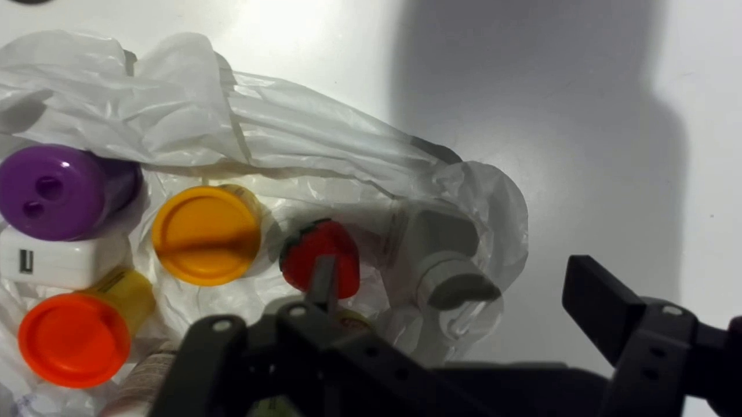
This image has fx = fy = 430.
To pick up the orange-yellow tub at x=207, y=234, how wide is it across, in millimeters? 52 millimeters
What depth would a depth sensor at the camera report for the small white block at x=64, y=261, in millimeters? 213 millimeters
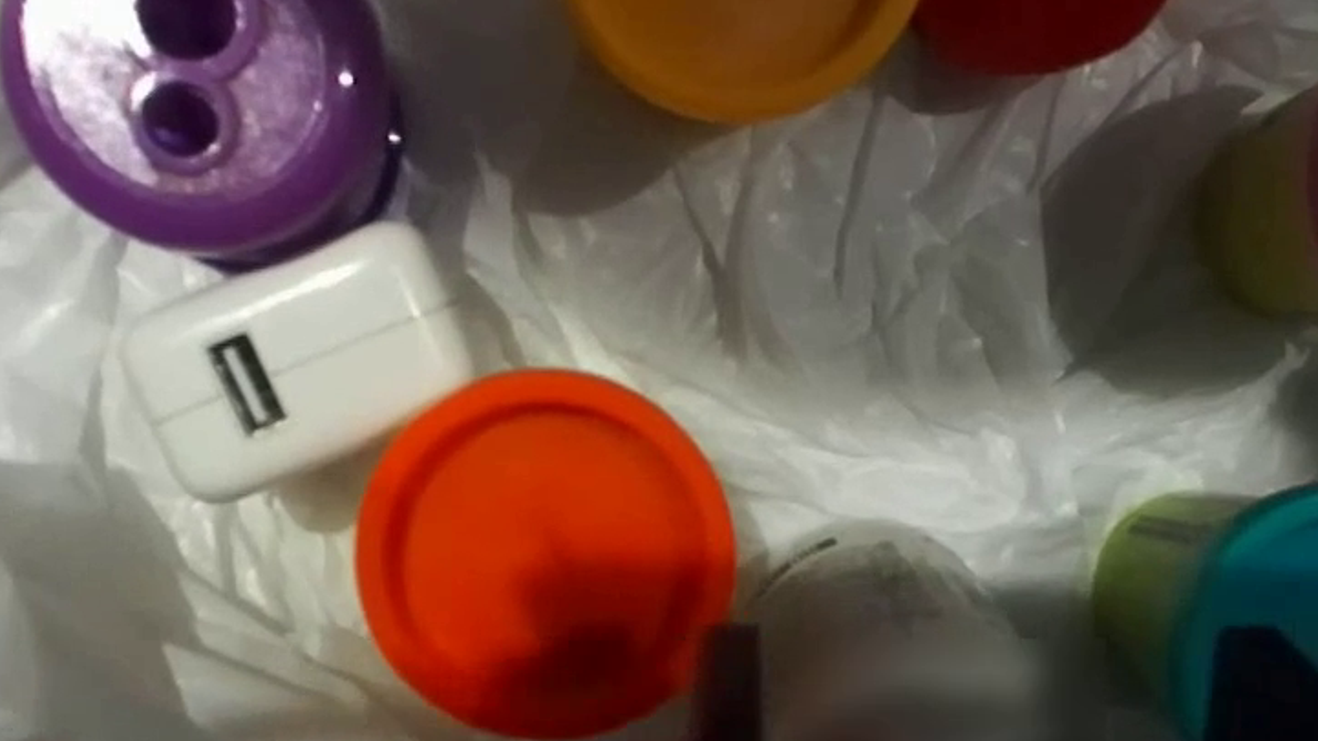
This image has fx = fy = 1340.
To pick up the slotted white block at x=317, y=361, how wide is it across, in millimeters? 26 millimeters
What depth would a depth sensor at the camera report for the slotted white block at x=317, y=361, in millimeters? 182 millimeters
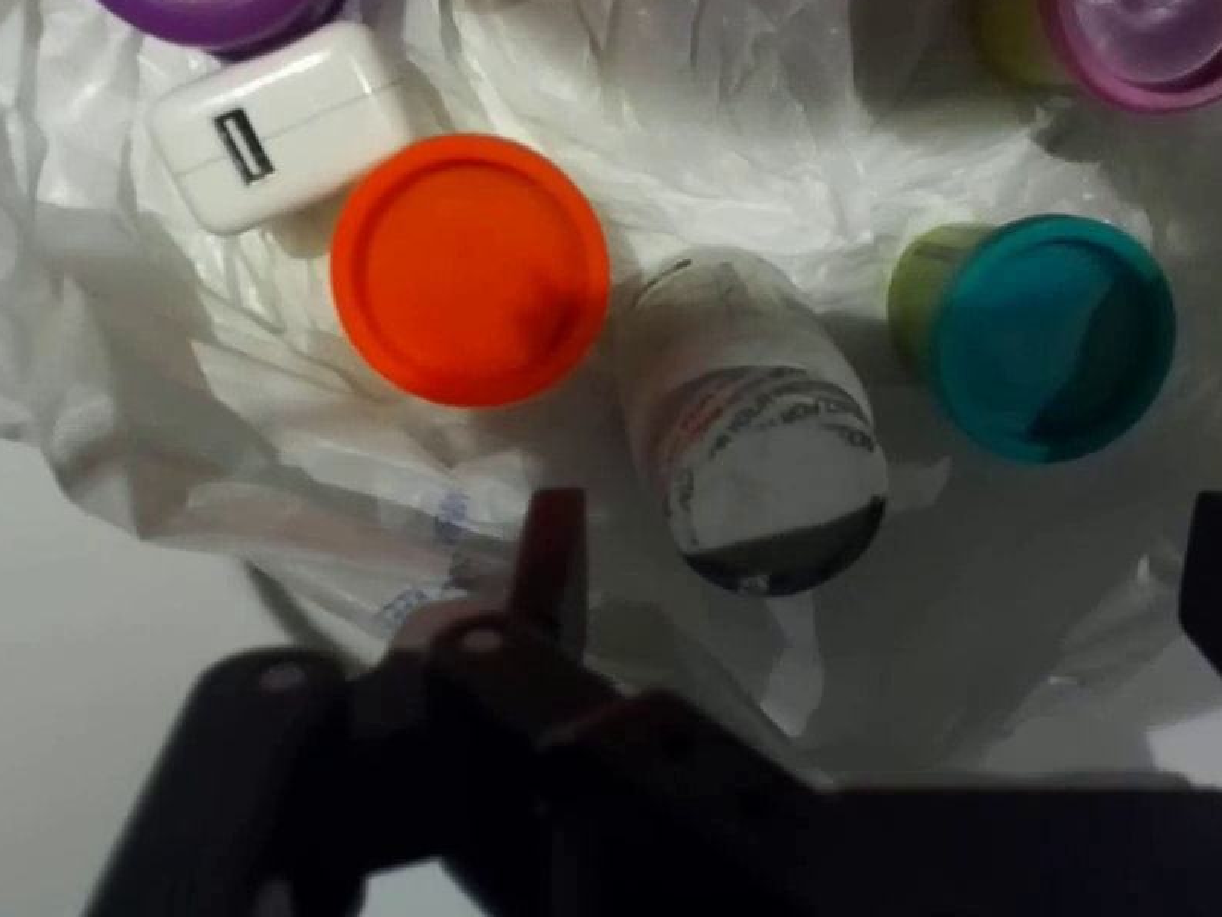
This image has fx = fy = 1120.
To pick up the white USB plug at x=287, y=130, how wide is it across, in millimeters? 27 millimeters
What depth would a depth sensor at the camera report for the white USB plug at x=287, y=130, in millimeters? 204 millimeters
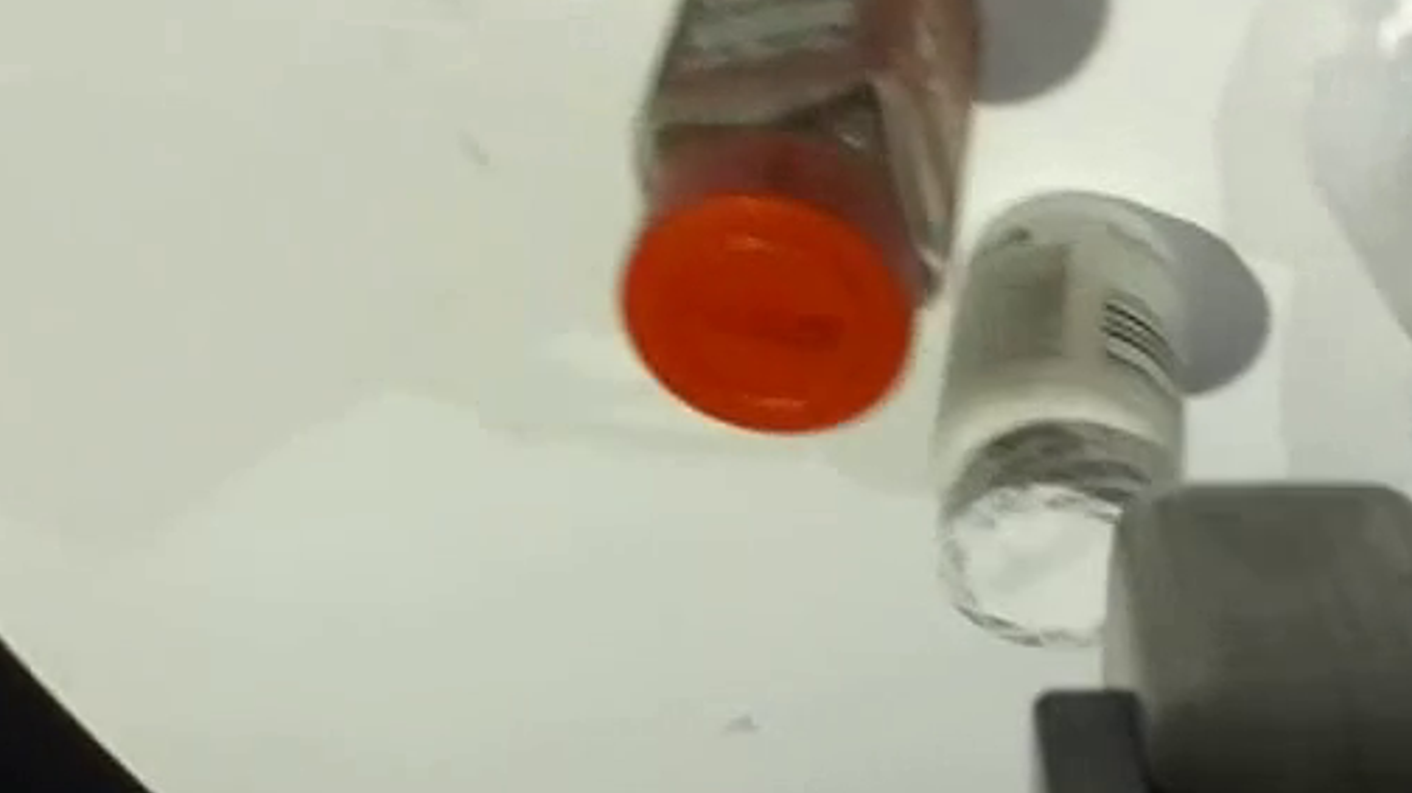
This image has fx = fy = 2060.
To pick up the pill bottle at x=1068, y=351, how wide is it across, in millimeters? 43 millimeters
What depth would a depth sensor at the camera report for the pill bottle at x=1068, y=351, in millimeters? 366 millimeters
